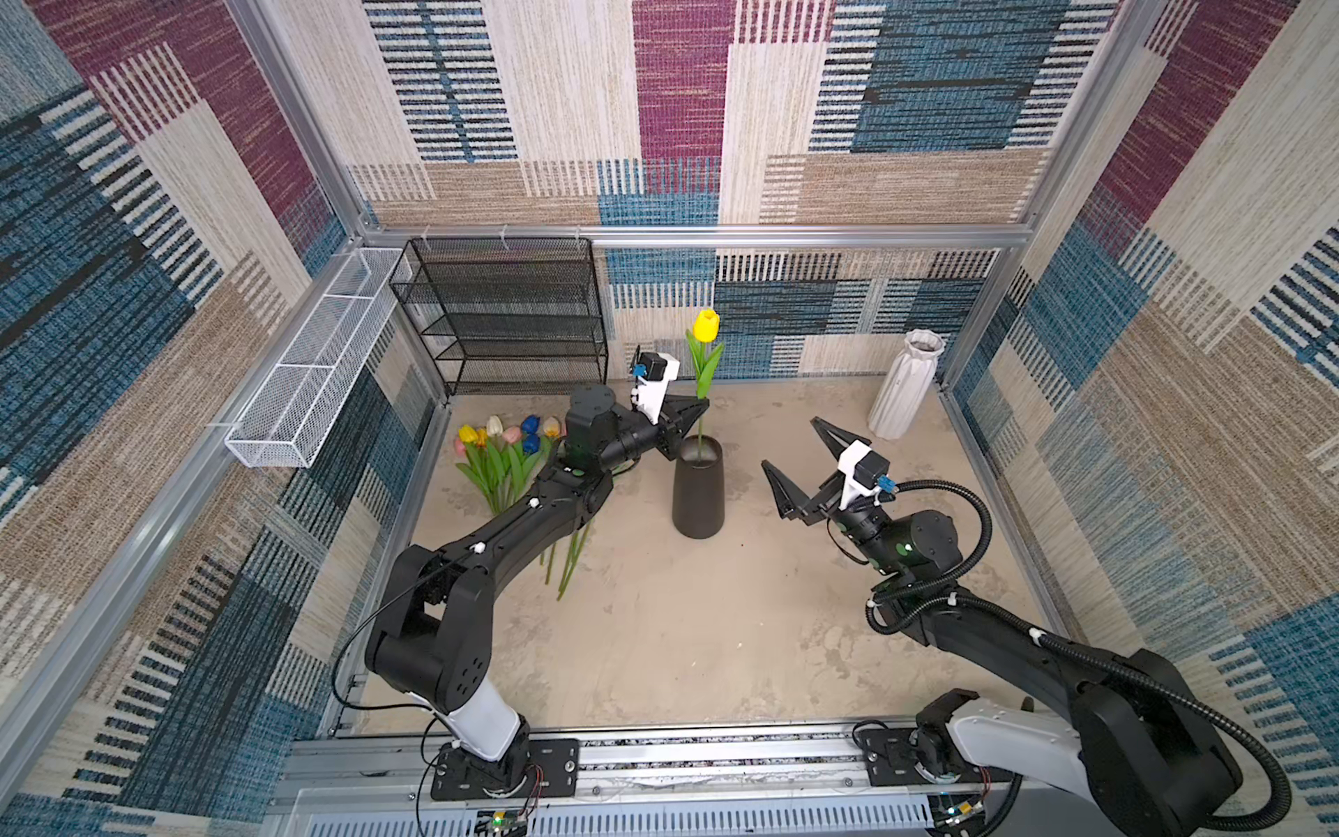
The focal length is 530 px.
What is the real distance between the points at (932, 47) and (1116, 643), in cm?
93.8
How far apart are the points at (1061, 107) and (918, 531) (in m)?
0.766
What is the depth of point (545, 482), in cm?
63.9
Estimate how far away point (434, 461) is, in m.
1.114
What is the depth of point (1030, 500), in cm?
101.5
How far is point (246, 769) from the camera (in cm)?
69.1
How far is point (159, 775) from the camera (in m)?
0.572
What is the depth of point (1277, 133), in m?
0.583
